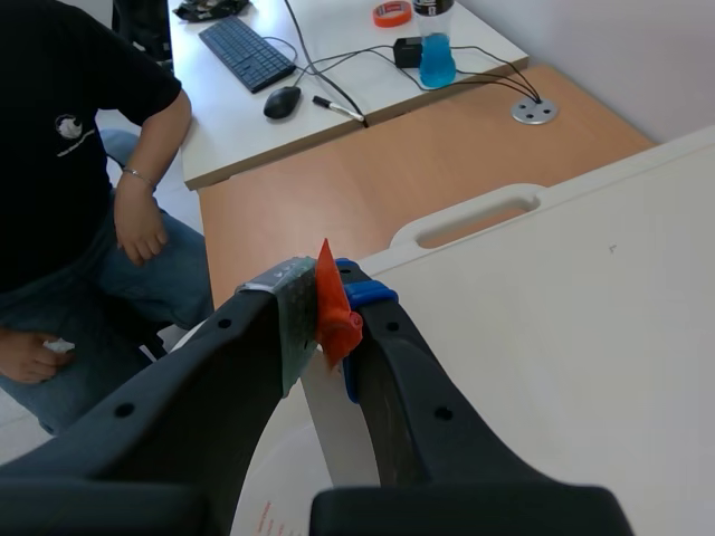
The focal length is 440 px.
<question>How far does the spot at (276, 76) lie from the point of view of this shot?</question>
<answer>Approx. 936 mm.</answer>
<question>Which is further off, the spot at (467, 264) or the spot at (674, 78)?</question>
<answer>The spot at (674, 78).</answer>
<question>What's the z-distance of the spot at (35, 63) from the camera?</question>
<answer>Approx. 647 mm.</answer>
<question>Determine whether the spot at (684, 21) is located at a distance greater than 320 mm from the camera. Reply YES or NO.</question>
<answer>YES.</answer>
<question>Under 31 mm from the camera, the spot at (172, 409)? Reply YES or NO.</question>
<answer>NO.</answer>
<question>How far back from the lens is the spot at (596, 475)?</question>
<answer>Approx. 225 mm.</answer>
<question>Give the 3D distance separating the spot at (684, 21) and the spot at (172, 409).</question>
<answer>Approx. 711 mm.</answer>
